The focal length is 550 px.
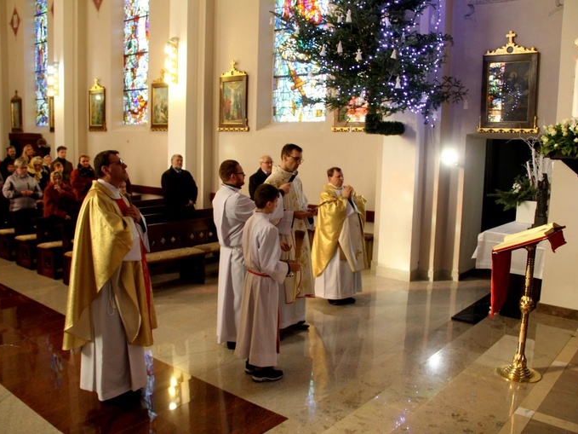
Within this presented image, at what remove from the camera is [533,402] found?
3927 millimetres

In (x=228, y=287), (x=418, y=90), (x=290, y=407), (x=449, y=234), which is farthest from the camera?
(x=449, y=234)

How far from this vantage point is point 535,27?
294 inches

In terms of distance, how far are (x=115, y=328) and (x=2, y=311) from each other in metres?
3.20

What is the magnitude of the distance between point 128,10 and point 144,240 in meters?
11.5

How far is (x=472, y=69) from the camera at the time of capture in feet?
26.3

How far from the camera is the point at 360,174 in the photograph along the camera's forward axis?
9.48 metres

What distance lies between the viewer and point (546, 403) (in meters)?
3.90

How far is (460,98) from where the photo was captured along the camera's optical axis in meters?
7.99

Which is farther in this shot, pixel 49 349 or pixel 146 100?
pixel 146 100

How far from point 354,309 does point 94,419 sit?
11.7 feet

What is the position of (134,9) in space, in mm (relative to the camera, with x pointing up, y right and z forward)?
(5145, -3829, 13897)

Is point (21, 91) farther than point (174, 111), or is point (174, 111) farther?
point (21, 91)

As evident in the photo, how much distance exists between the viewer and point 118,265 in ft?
12.9

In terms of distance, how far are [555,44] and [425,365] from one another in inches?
196

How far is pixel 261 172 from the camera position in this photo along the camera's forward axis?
22.9 ft

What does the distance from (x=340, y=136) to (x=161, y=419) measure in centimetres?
663

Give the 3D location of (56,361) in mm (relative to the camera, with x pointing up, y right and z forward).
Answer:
(-1293, -2087, 5038)

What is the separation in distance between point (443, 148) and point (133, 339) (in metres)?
5.74

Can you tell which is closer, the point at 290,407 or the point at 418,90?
the point at 290,407

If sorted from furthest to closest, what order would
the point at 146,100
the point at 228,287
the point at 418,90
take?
the point at 146,100 → the point at 418,90 → the point at 228,287

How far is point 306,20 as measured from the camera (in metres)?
7.34

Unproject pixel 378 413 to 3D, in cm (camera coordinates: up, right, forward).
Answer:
(-136, 62, 384)
